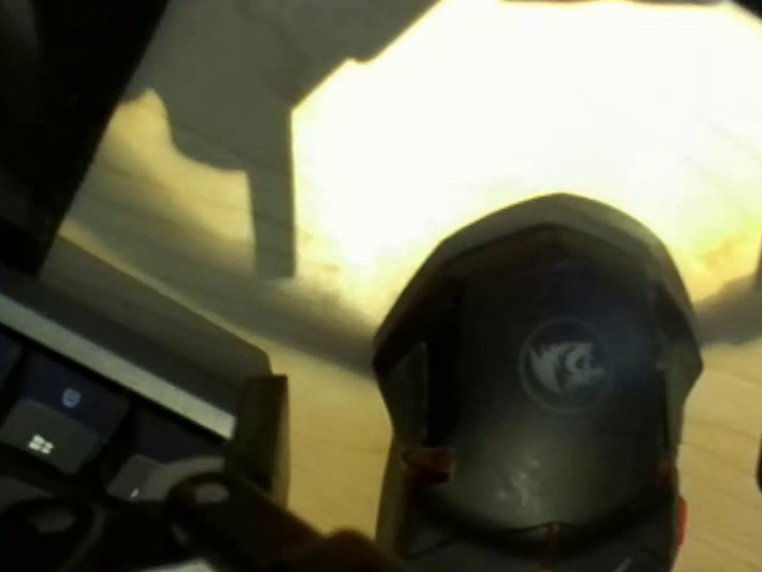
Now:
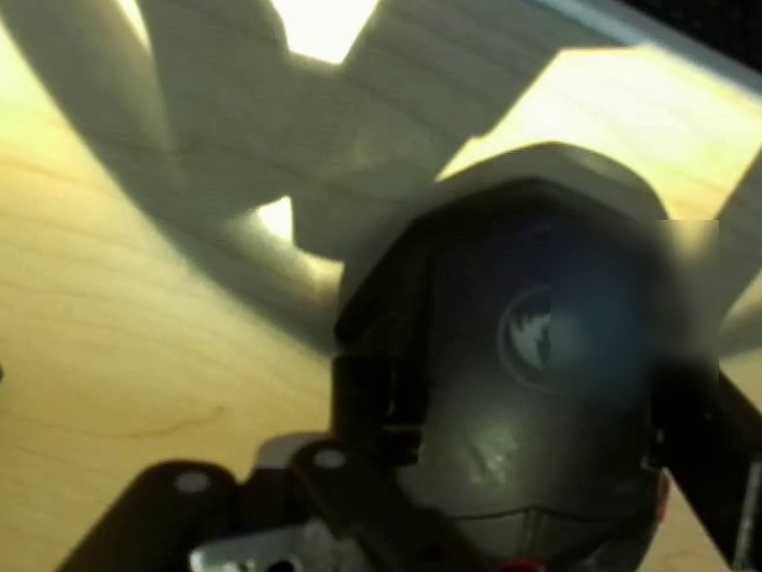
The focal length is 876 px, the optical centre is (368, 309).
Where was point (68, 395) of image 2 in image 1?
[322, 407]
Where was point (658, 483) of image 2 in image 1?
moved
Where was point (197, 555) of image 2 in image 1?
on the gripper
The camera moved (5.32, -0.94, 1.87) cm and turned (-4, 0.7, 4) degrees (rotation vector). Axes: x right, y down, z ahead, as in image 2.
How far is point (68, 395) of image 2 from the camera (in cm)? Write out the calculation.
Match in image 1: (322, 407)
Lens distortion: small
Corrected for the turn = (322, 407) rotated by (4, -0.7, -4) degrees = (316, 349)
Parallax in x = 316 - 68 = 248 px
Pixels from centre = 316 - 368 = -52 px
Depth = (focal length * move right - pixels from centre * move ahead) / parallax = (876 * 5.32 - (-52) * 1.87) / 248 = (4660.32 - (-97.24)) / 248 = 4757.56 / 248 = 19.2 cm
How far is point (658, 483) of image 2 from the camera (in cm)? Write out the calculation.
Match in image 1: it moved, so can't triangulate
Estimated depth ≈ 16.3 cm
